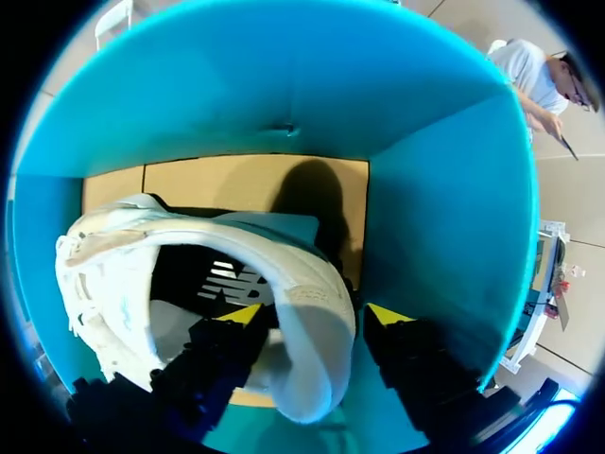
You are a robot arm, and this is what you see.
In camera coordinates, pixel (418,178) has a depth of 9.2 centimetres.
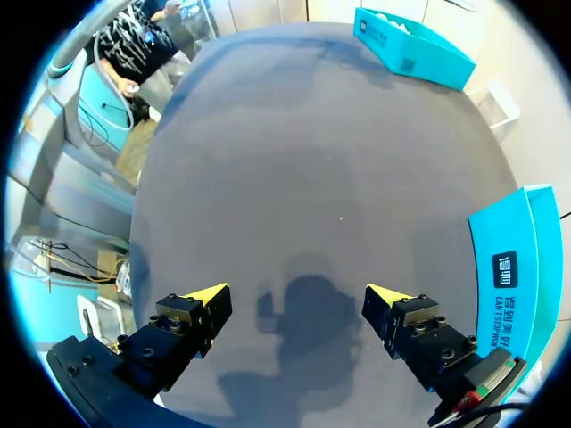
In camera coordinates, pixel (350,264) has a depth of 23.4 centimetres.
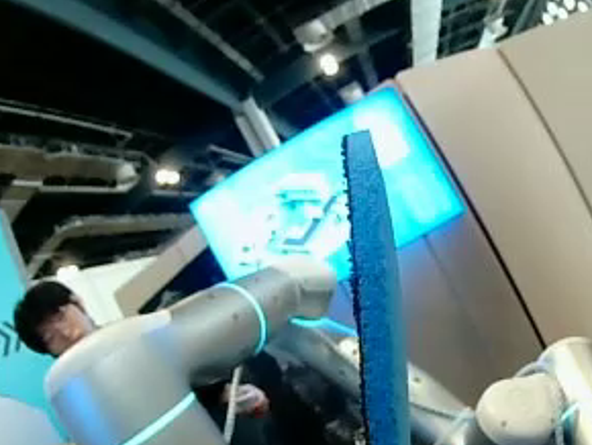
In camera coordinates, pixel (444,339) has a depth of 186.0 centimetres.
